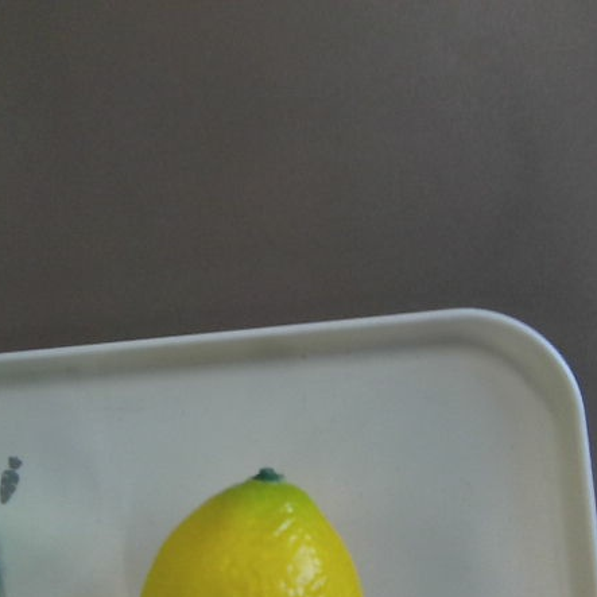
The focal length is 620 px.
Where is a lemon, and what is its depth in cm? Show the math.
Pixel: (255, 572)
Endpoints: (156, 557), (351, 557)
Apparent size = 351 - 156 = 195 px
Real size: about 5.7 cm
Distance from the camera = focal length * real size / apparent size = 620 * 5.7 / 195 = 18.1 cm
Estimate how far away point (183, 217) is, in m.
0.22
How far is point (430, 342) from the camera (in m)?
0.20
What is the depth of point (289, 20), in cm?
22.1
